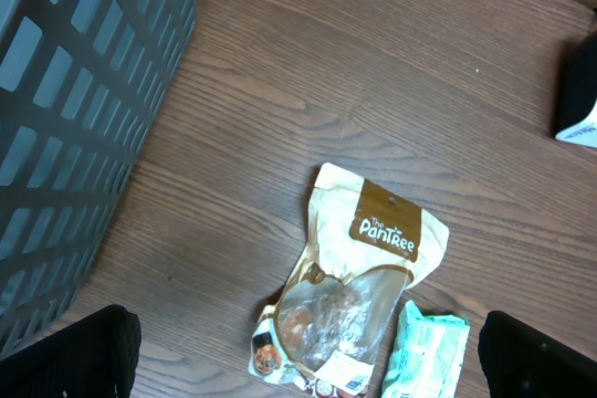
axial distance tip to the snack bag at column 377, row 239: 21.1 cm.
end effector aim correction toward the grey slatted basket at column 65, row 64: 11.1 cm to the left; 5.6 cm up.
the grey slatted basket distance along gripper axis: 10.3 cm.
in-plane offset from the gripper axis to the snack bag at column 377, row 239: 6.5 cm to the right; 10.6 cm down.
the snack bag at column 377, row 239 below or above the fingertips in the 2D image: Above.
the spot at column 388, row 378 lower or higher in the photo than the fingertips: Lower.
